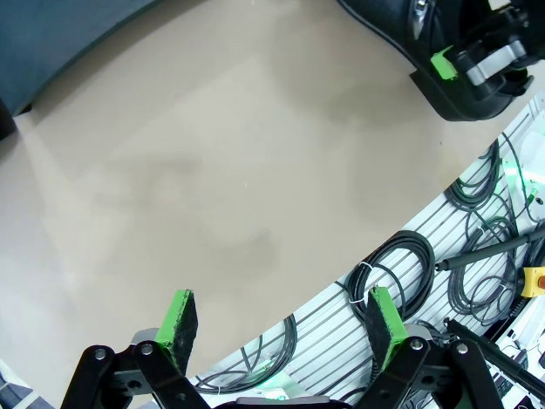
### How much distance separates the camera from pixel (x=298, y=162) (cm)?
~28.9 centimeters

### How much distance separates the camera from pixel (x=43, y=229) (cm)?
~24.7 centimeters

### How much distance separates the camera from pixel (x=9, y=274) (cm)?
~24.4 centimeters

### How much distance separates the camera from pixel (x=25, y=201) (cm)?
~23.7 centimeters

